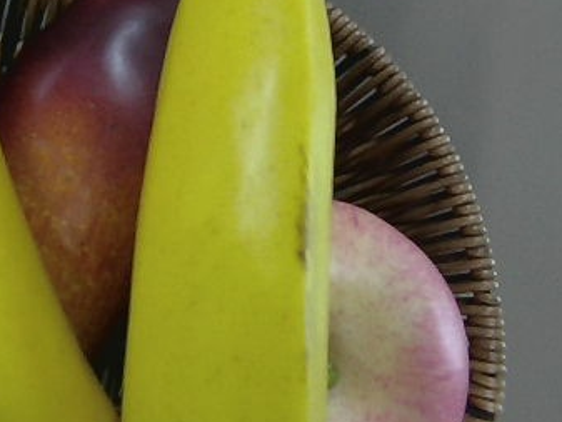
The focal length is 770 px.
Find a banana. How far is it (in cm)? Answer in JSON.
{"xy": [225, 357], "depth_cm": 14.1}
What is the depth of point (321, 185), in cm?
15.6
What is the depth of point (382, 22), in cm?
28.1
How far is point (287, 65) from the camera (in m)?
0.16
